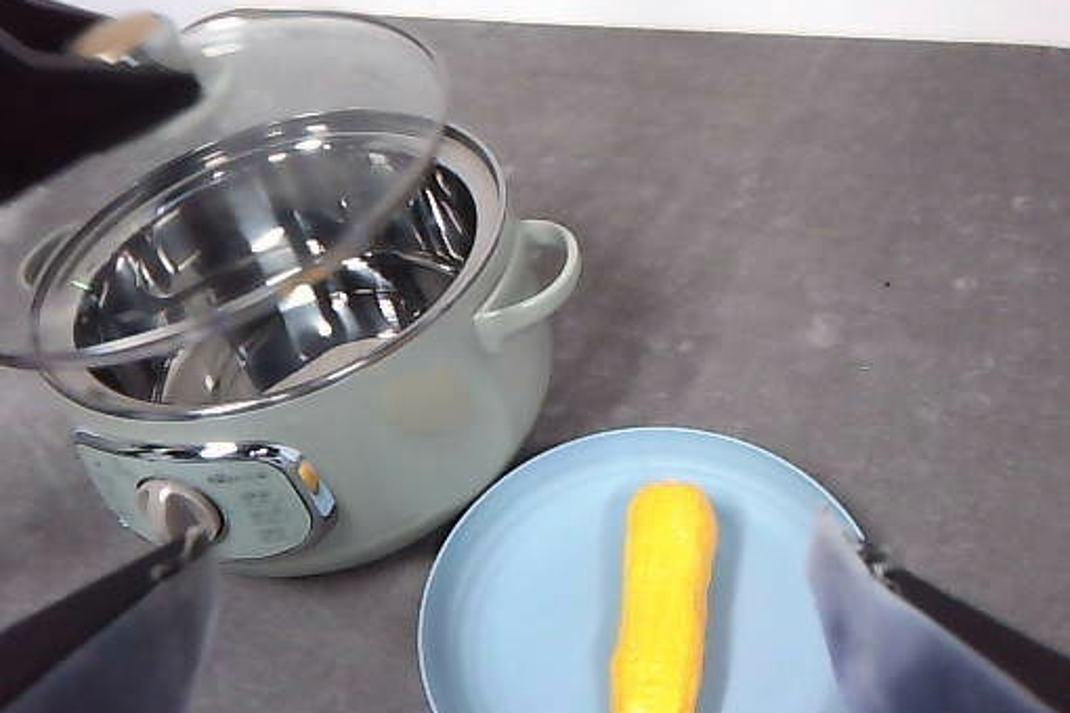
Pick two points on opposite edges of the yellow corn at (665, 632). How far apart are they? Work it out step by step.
Actual size ≈ 3.5 cm
Opposite edges: (619, 628), (704, 637)
Size in the image = sqrt((704 - 619)^2 + (637 - 628)^2) = 85 px
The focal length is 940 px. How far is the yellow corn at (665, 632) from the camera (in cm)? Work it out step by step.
Distance from the camera = focal length * actual size / size in the image = 940 * 3.5 / 85 = 38.7 cm
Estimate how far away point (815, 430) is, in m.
0.482
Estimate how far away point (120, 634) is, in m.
0.102
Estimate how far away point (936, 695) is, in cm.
10.2
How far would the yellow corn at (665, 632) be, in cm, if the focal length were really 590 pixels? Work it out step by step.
Distance from the camera = focal length * actual size / size in the image = 590 * 3.5 / 85 = 24.3 cm
